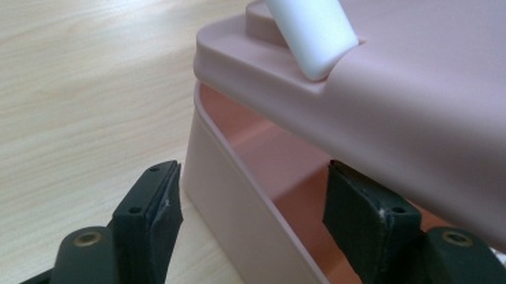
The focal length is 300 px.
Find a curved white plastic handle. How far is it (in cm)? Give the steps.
Pixel: (313, 22)
Edges: (287, 42), (344, 14)
Span in the image = √((344 − 287)² + (42 − 14)²) = 64 px
True span ≈ 1.7 cm
Depth = focal length × true span ÷ span in the image = 300 × 1.7 ÷ 64 = 8.0 cm
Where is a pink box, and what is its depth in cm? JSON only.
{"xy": [407, 114], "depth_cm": 6.8}
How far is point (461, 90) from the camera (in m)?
0.063
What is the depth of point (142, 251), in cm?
7.3
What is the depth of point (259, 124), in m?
0.296
